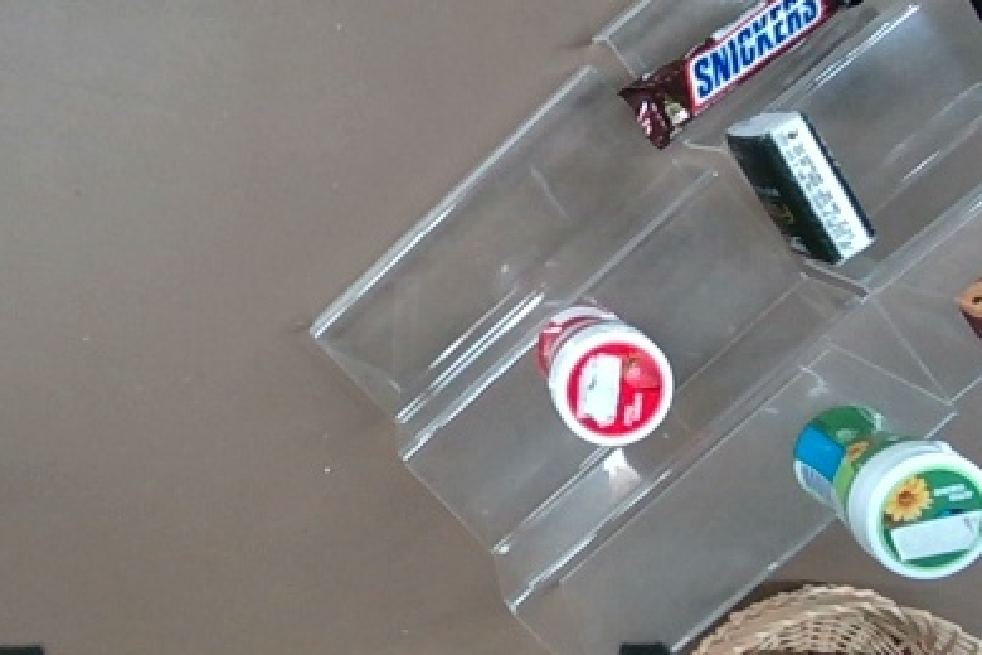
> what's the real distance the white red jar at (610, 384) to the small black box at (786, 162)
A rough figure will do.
About 0.13 metres
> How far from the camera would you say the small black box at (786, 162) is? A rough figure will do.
About 0.44 metres
